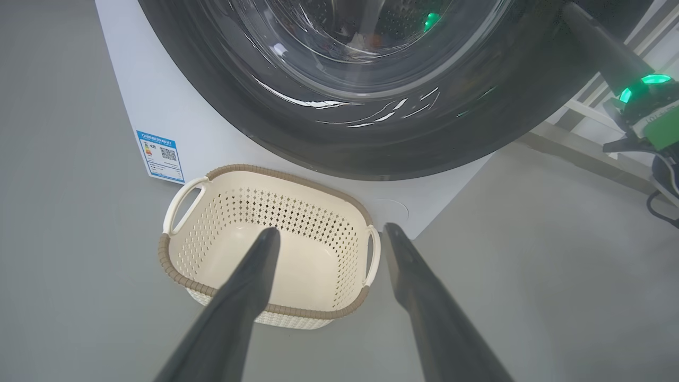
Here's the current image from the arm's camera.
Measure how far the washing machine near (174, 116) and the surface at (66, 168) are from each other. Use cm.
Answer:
about 28.3 cm
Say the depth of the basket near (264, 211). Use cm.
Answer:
about 48.0 cm
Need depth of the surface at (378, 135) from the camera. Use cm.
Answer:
about 34.1 cm
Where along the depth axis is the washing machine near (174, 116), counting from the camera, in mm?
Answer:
about 381 mm
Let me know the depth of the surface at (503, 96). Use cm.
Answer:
about 28.8 cm
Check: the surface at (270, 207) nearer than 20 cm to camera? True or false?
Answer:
false
